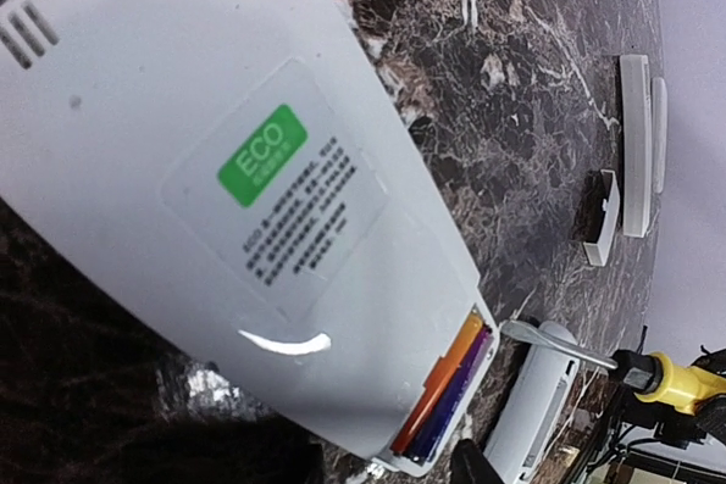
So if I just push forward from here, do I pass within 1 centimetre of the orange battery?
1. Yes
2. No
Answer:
2
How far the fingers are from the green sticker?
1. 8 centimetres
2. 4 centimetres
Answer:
1
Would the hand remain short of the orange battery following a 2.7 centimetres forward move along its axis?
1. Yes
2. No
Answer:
2
